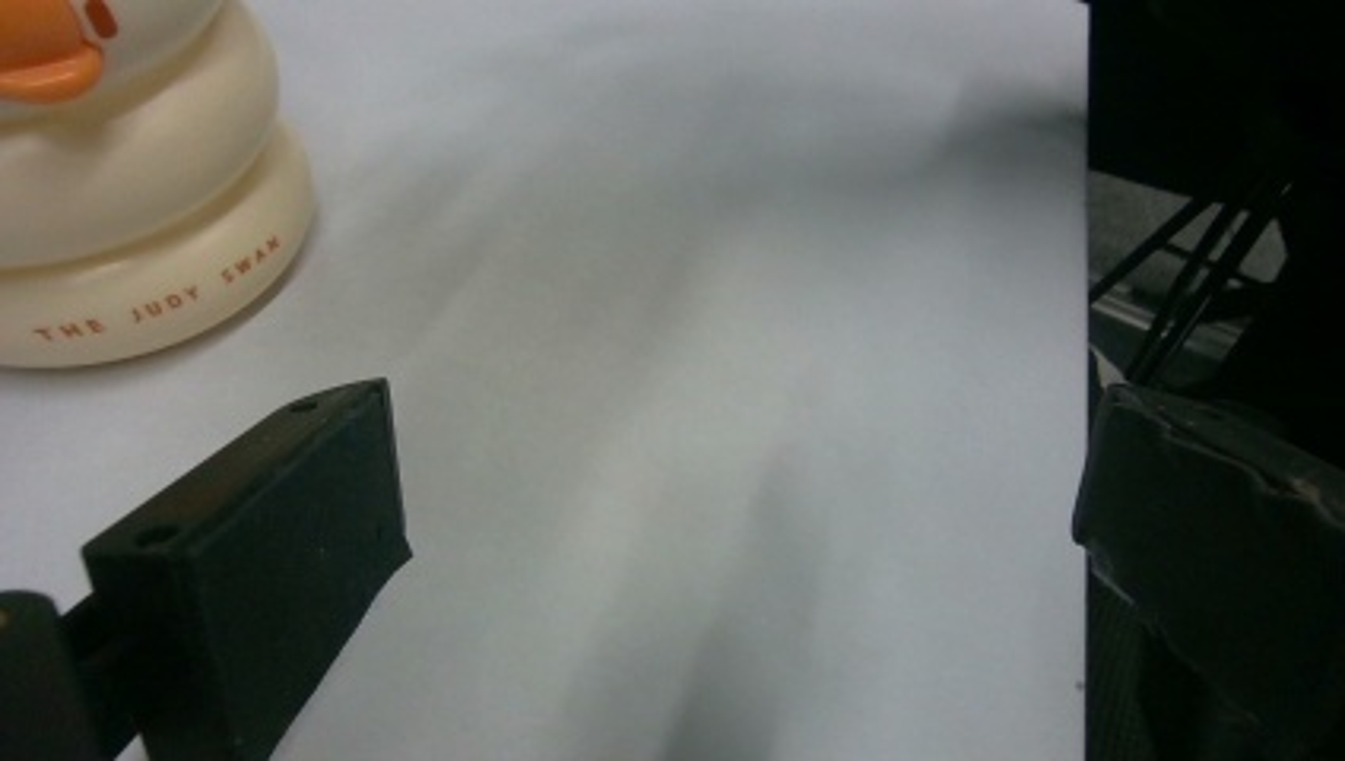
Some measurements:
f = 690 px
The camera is sixteen centimetres above the table.
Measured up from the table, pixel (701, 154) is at zero centimetres.
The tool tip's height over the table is six centimetres.
